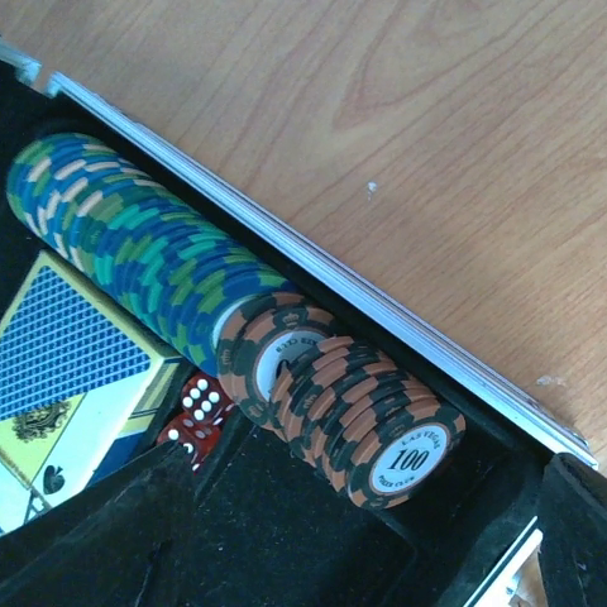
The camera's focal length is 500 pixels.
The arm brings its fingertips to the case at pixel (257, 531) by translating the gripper 0.040 m to the left, 0.080 m down and 0.046 m forward.
